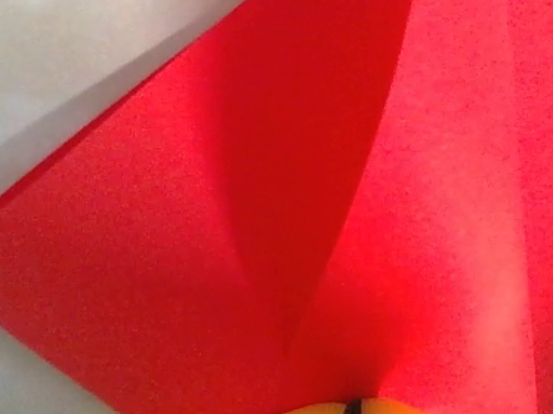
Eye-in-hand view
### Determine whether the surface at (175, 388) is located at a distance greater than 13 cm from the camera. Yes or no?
no

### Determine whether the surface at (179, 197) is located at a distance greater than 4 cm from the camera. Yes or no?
yes

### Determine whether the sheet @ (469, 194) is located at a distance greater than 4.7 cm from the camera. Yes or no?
yes

